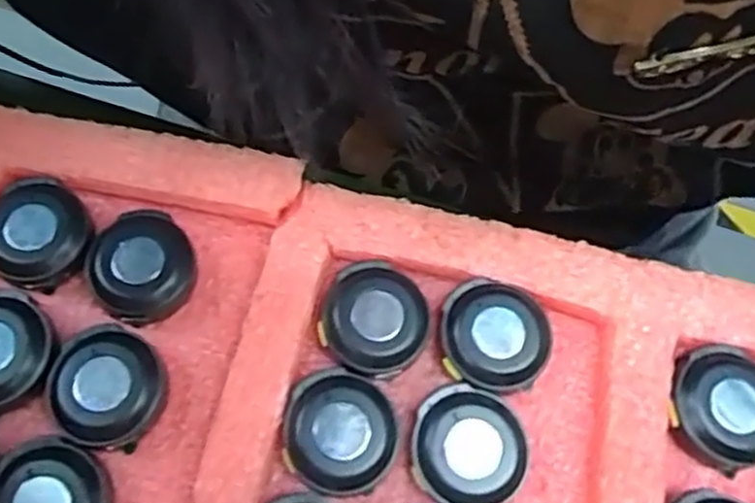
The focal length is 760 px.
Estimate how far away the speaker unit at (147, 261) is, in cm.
21.1
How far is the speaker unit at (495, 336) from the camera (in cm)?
20.6
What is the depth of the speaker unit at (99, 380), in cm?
19.7
